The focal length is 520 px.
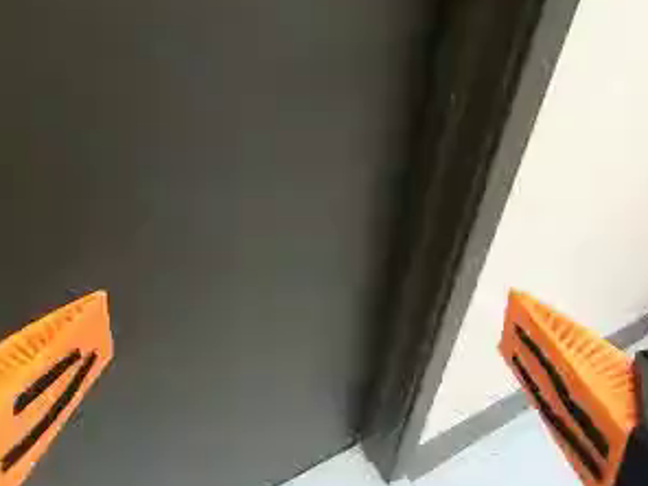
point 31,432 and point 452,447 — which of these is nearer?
point 31,432

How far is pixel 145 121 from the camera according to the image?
0.357 m

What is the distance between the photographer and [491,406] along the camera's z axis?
0.930m

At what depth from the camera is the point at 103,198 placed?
0.379 meters

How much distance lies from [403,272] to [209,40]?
392mm

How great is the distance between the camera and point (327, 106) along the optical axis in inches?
17.09

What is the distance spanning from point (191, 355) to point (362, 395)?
14.30 inches

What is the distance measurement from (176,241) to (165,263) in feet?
0.080

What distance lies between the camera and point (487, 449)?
3.228 feet

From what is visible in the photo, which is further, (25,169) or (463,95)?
(463,95)

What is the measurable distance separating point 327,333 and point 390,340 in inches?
4.49

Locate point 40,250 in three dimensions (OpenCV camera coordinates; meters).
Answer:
(-0.213, 0.005, 0.380)

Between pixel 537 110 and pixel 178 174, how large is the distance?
311 millimetres

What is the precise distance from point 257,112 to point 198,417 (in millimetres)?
395

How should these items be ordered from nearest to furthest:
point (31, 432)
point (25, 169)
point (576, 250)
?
point (31, 432) < point (25, 169) < point (576, 250)

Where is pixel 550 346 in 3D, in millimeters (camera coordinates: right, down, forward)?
(64, 29, 157)

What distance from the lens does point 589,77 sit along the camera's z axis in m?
0.484

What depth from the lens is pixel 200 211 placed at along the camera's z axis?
43.6cm

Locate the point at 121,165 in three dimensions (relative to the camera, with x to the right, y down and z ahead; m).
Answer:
(-0.149, -0.057, 0.370)

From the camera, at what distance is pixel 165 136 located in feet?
1.224

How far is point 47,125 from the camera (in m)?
0.323

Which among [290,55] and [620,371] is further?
[290,55]

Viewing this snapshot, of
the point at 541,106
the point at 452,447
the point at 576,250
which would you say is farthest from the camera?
the point at 452,447
